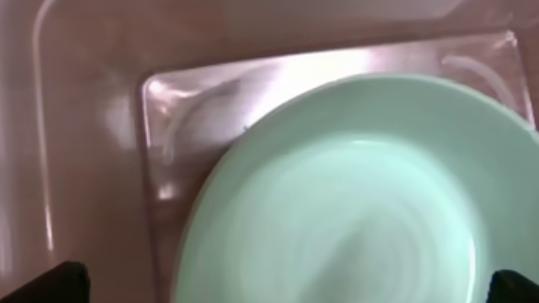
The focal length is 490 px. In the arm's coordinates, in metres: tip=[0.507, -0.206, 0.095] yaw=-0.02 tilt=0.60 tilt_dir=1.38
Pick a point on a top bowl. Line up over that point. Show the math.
Top bowl: pixel (388, 235)
Where the gripper would land: (262, 240)
Offset right in the image: about 0.047 m
Offset up in the image: about 0.001 m
Image right, in the arm's axes = (cos(yaw), sin(yaw)) = (cos(-0.02), sin(-0.02)) = (1.000, -0.020)
Image up, in the arm's axes = (-sin(yaw), cos(yaw)) = (0.020, 1.000)
Move = offset right * image right + offset up * image up = 0.047 * (1.000, -0.020) + 0.001 * (0.020, 1.000) = (0.047, 0.000) m
Goal = tip + move = (0.507, -0.206) + (0.047, 0.000) = (0.554, -0.206) m
Length of the move = sqrt(0.047^2 + 0.000^2) = 0.047 m
Already lined up (within 0.02 m)? 0.047 >= 0.02, so no
